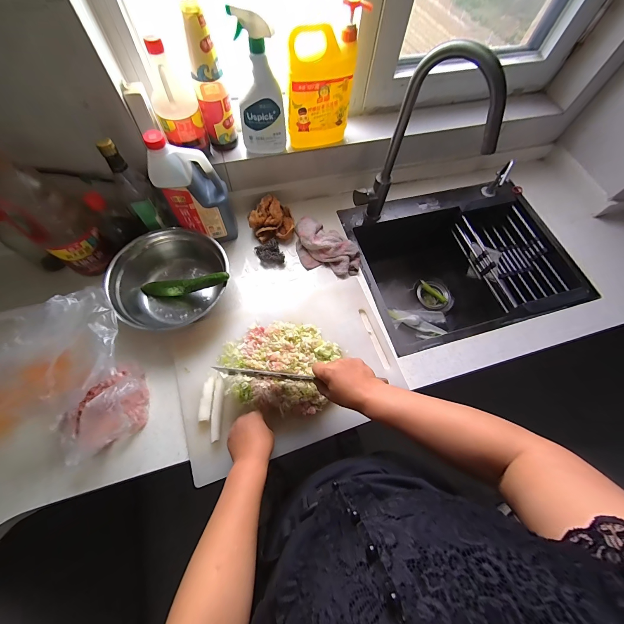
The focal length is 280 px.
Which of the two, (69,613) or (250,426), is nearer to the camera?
(250,426)

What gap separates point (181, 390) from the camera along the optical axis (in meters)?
0.59

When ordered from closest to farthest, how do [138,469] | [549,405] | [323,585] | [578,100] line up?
1. [323,585]
2. [138,469]
3. [578,100]
4. [549,405]

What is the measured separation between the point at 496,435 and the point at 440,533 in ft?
0.62

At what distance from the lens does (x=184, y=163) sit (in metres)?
0.57

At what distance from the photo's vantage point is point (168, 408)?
58.1 centimetres

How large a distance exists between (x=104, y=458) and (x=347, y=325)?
0.56m

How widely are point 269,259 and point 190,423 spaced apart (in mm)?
415

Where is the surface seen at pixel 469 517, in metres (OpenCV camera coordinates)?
(0.125, 0.163, 0.223)

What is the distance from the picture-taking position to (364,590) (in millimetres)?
192

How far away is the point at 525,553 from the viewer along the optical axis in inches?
7.34

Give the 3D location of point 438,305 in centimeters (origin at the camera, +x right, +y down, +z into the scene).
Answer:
(44.1, -2.4, 97.5)

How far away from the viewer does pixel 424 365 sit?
2.153ft

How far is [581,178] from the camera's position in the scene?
33.75 inches

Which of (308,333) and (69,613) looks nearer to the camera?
(308,333)

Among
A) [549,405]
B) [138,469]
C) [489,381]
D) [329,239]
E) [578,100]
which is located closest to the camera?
[138,469]

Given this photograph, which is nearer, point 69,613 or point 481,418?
point 481,418

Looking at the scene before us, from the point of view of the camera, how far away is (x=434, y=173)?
3.065ft

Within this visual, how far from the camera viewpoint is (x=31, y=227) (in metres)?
0.58

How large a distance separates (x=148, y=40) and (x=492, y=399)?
1886mm

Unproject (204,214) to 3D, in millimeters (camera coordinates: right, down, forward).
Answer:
(-250, -228, 654)

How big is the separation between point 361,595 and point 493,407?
64.77 inches

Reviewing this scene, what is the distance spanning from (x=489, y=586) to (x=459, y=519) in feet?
0.14
